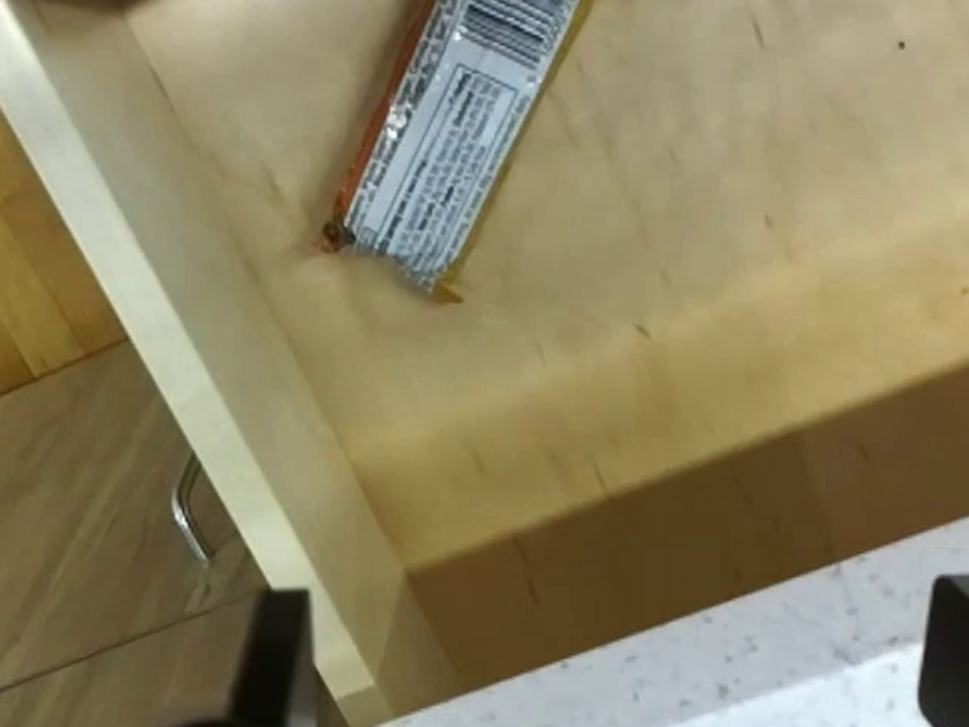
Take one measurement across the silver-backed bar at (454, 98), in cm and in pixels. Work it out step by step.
True size ≈ 3.8 cm
Edges: (393, 73), (523, 127)
Size in the image = sqrt((523 - 393)^2 + (127 - 73)^2) = 141 px
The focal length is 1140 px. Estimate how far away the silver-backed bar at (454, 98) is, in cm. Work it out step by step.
Distance from the camera = focal length * true size / size in the image = 1140 * 3.8 / 141 = 30.7 cm
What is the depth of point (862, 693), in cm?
23.1
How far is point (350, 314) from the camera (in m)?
0.358
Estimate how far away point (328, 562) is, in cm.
31.7
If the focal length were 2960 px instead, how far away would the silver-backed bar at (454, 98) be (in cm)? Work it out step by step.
Distance from the camera = focal length * true size / size in the image = 2960 * 3.8 / 141 = 79.8 cm
